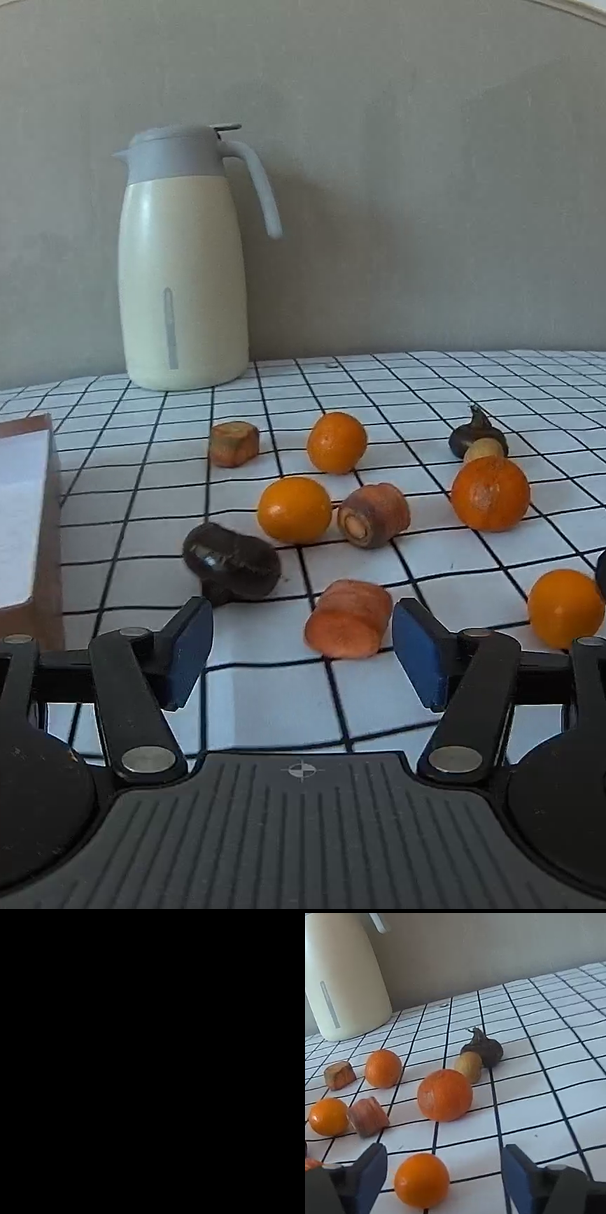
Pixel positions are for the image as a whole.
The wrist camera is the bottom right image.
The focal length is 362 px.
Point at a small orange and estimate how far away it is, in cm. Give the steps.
Pixel: (422, 1179)
Endpoints: (396, 1194), (447, 1169)
Size in pixels = √((447 − 396)² + (1194 − 1169)²) = 57 px
Physical size ≈ 3.1 cm
Distance from the camera = focal length × physical size / size in pixels = 362 × 3.1 / 57 = 19.7 cm
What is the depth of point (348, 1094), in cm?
37.2
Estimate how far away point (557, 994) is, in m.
0.483
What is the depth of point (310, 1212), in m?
0.070
